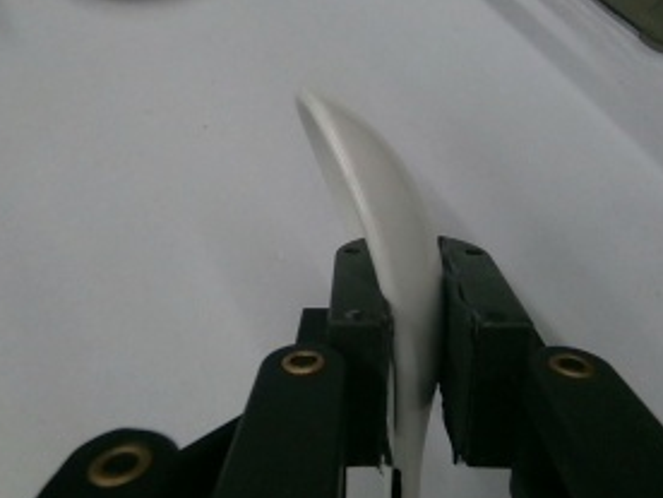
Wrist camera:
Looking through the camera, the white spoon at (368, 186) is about 9.3 centimeters away.
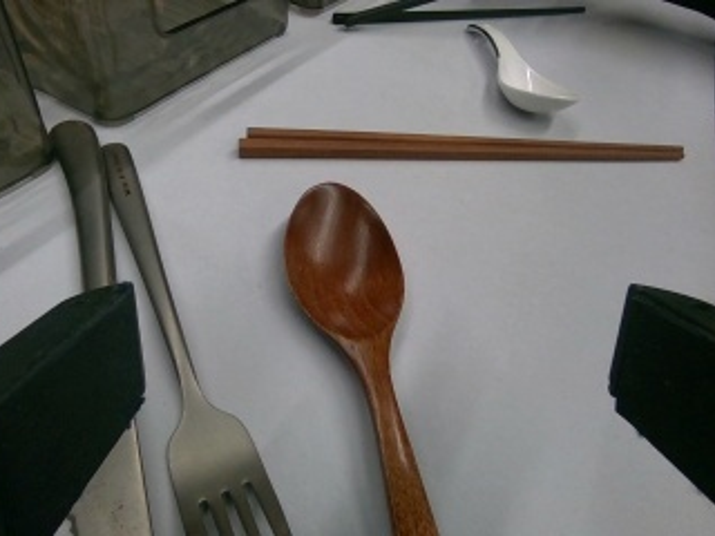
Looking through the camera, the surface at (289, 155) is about 22.1 centimeters away.
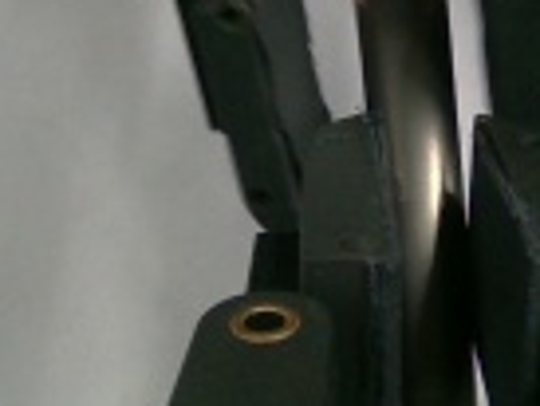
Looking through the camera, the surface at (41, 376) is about 16.5 centimeters away.
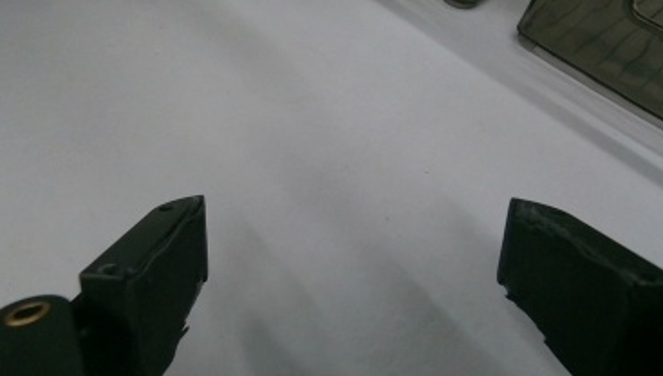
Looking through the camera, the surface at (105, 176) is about 13.6 centimeters away.
